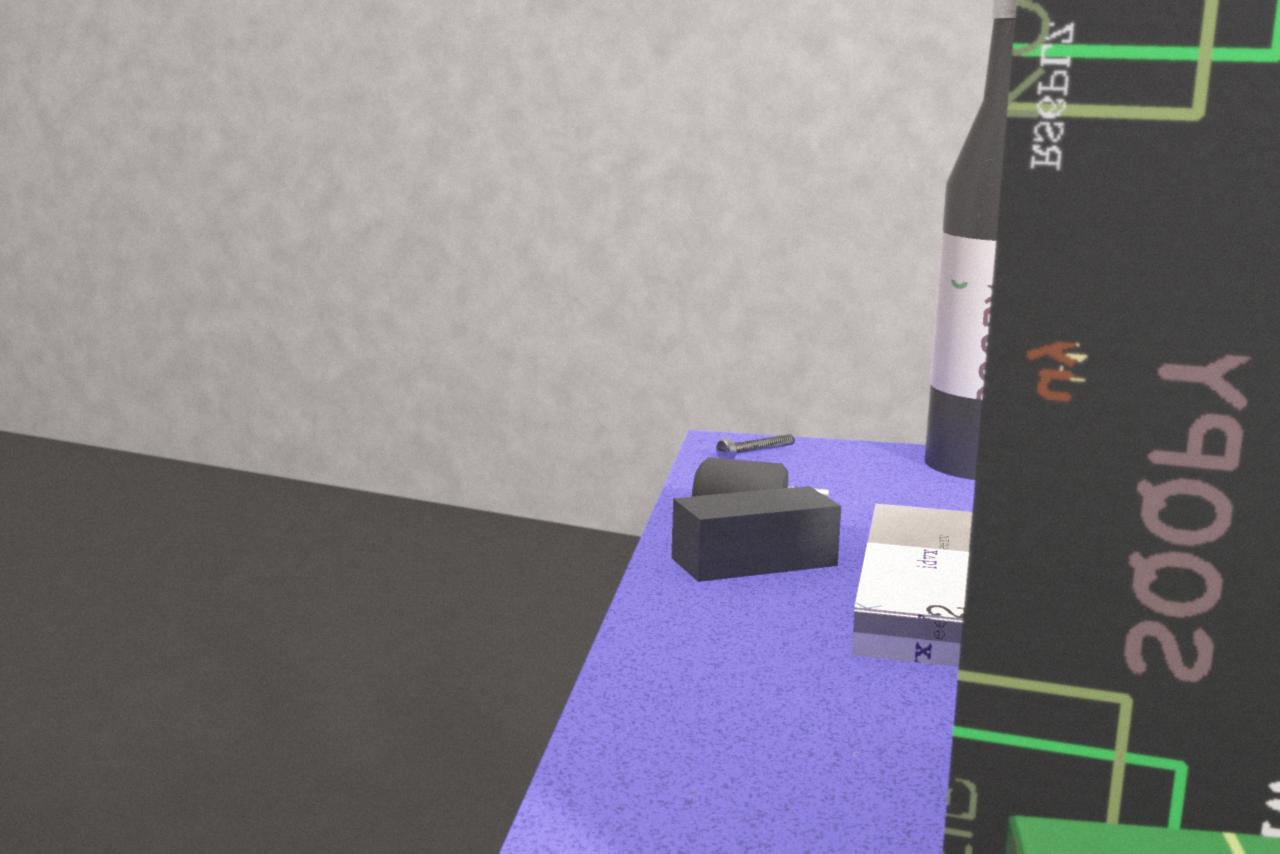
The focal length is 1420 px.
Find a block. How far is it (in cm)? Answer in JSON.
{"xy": [755, 533], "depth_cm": 54.5}
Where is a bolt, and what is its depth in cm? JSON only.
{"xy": [751, 446], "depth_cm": 70.8}
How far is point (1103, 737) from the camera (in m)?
0.25
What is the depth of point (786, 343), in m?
3.08
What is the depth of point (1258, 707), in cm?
24.0
